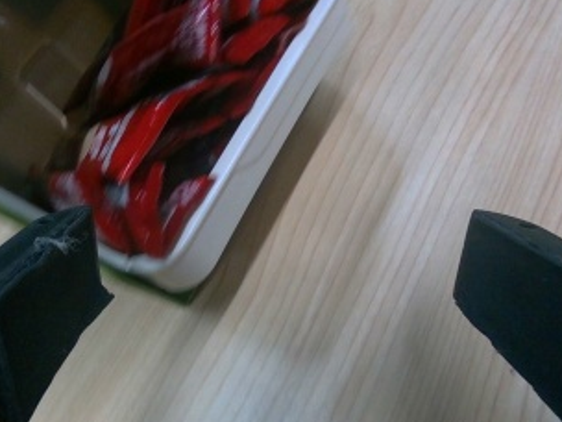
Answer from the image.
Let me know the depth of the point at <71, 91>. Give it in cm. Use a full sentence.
The depth of the point at <71, 91> is 12.8 cm.
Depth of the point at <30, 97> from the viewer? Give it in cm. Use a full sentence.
The point at <30, 97> is at a depth of 11.8 cm.
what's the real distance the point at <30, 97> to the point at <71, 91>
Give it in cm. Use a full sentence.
The distance from the point at <30, 97> to the point at <71, 91> is 1.4 cm.
